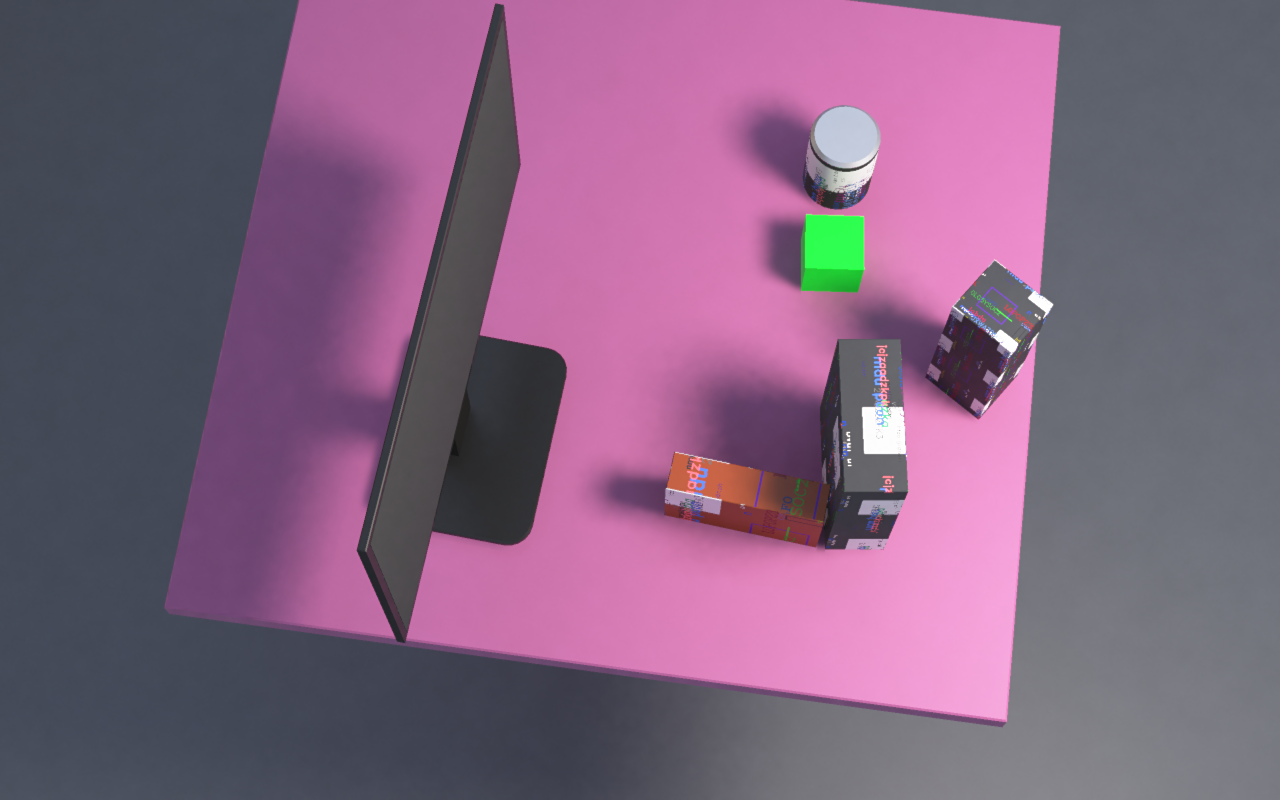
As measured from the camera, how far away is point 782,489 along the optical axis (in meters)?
2.072

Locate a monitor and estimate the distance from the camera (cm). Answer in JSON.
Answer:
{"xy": [438, 370], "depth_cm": 186.7}

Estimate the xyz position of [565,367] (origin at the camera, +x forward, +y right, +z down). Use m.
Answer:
(2.203, -0.079, -0.034)

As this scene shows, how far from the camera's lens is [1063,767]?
287.2 centimetres

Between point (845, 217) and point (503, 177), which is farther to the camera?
point (845, 217)

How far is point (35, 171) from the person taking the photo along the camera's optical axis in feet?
10.408

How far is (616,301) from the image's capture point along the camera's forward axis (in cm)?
223.9

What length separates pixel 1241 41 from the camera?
128.46 inches

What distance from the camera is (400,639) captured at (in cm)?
196.5

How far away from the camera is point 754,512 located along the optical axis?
2080 millimetres

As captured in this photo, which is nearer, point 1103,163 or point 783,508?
point 783,508

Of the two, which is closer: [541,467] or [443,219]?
[443,219]

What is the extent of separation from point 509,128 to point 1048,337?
4.291ft

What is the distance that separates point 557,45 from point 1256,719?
4.544 ft

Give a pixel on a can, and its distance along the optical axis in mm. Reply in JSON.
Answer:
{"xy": [841, 157], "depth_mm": 2177}

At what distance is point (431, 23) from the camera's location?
235.4 centimetres

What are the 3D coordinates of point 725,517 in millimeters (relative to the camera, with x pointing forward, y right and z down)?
(2118, 87, 119)

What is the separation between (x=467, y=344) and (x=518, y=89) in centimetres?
43.1

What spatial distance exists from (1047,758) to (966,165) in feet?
3.188
